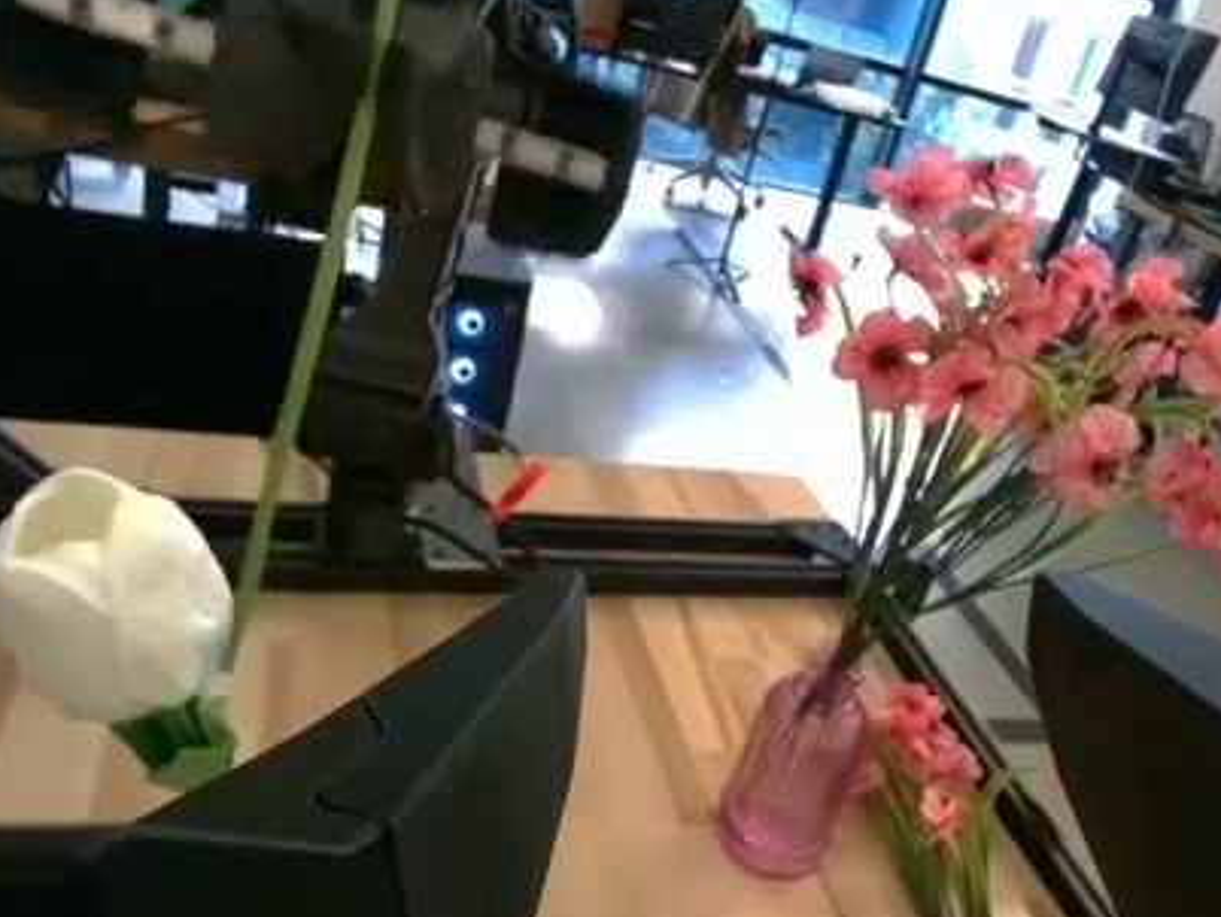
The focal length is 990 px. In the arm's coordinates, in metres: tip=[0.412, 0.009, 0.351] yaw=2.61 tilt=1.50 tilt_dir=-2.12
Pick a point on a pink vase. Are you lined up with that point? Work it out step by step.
Pink vase: at (788, 787)
Spot straight below the gripper: below the picture
Gap right in the picture ≈ 0.092 m
Gap up in the picture ≈ 0.302 m
Picture right, in the arm's axes = (cos(yaw), sin(yaw)) = (cos(2.61), sin(2.61)) = (-0.862, 0.507)
Picture up, in the arm's axes = (-sin(yaw), cos(yaw)) = (-0.507, -0.862)
Move = gap right × picture right + gap up × picture up = 0.092 × (-0.862, 0.507) + 0.302 × (-0.507, -0.862) = (-0.232, -0.214) m
New position = tip + move = (0.412, 0.009) + (-0.232, -0.214) = (0.180, -0.205) m
Distance to move = √((-0.232)² + (-0.214)²) = 0.316 m
Lined up (within 0.02 m)? 0.316 ≥ 0.02, so no
